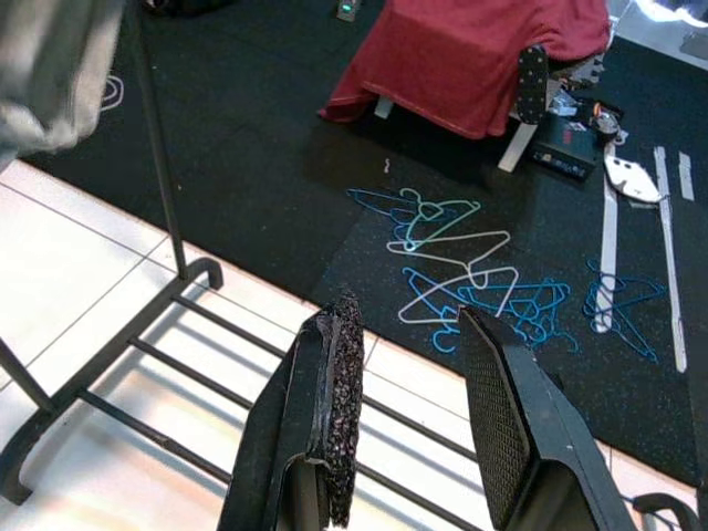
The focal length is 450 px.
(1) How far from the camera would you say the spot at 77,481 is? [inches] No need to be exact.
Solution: 29
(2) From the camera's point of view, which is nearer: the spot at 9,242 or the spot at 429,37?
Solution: spot at 9,242
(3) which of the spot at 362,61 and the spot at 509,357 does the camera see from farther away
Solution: spot at 362,61
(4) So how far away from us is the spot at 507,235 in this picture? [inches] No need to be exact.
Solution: 49
